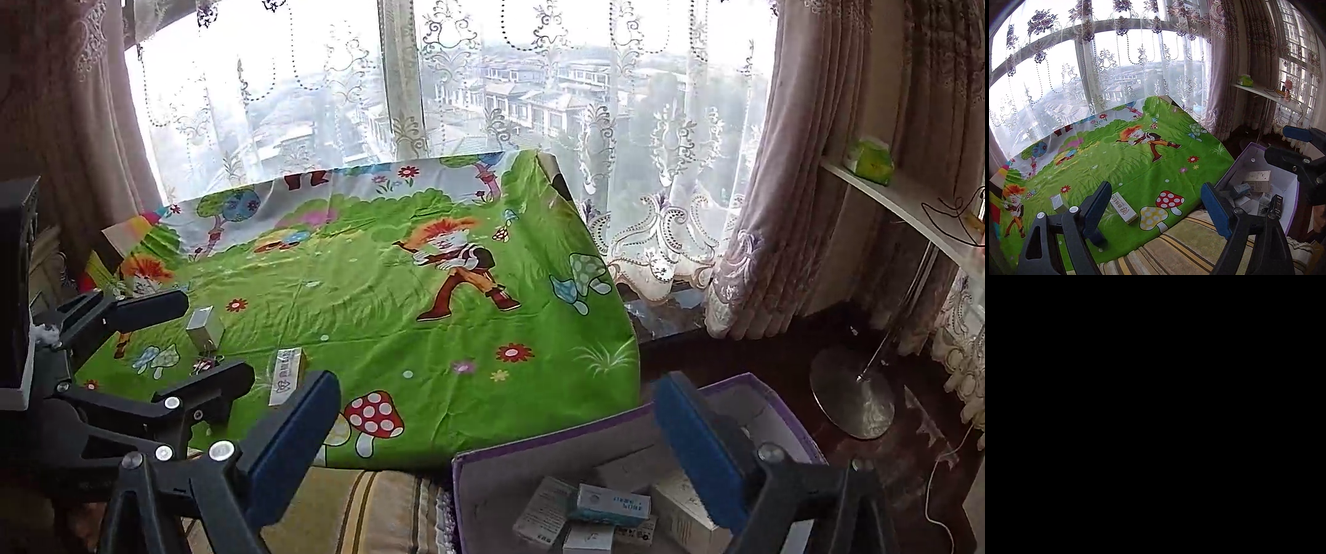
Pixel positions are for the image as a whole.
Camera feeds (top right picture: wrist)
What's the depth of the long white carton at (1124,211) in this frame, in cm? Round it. Looks like 24 cm.
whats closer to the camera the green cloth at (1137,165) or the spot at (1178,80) The closer one is the green cloth at (1137,165).
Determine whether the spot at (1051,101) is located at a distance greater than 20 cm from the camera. yes
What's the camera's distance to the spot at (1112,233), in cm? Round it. About 20 cm.
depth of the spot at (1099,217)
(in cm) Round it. 7 cm from the camera.
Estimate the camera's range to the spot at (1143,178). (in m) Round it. Depth: 0.33 m.
